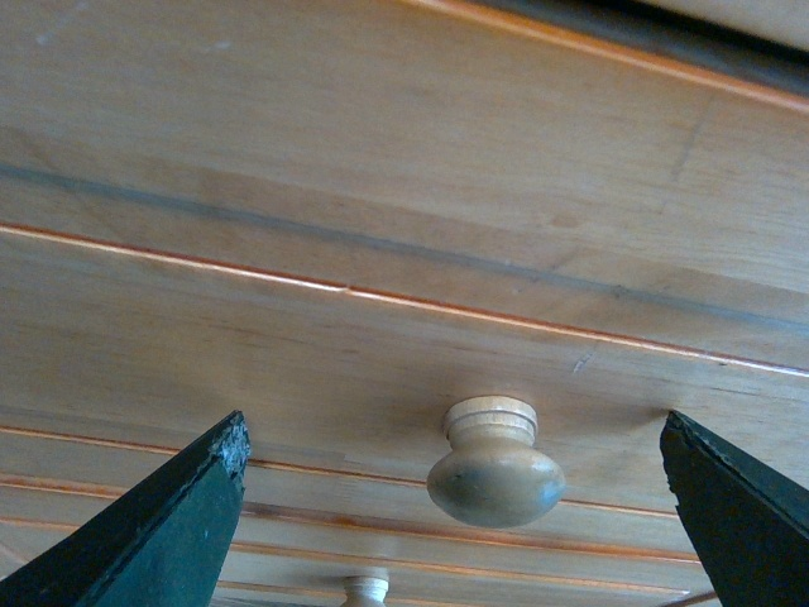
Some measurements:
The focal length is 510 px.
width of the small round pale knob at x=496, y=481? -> around 0.8 inches
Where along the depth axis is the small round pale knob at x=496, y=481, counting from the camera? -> around 3.4 inches
